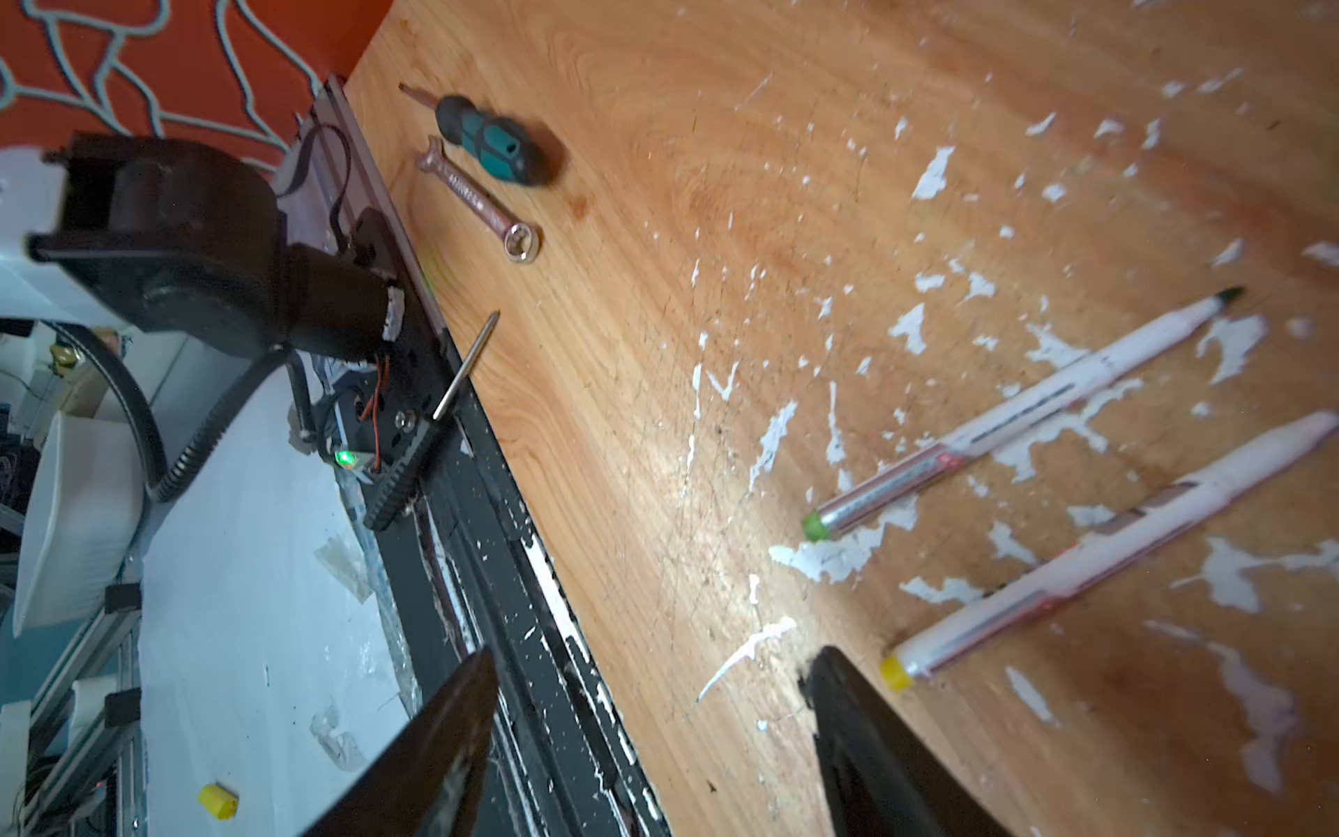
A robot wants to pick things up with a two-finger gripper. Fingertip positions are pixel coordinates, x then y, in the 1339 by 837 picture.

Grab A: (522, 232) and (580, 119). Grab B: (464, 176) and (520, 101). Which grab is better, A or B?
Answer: B

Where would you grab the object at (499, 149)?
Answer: [[483, 185], [519, 114]]

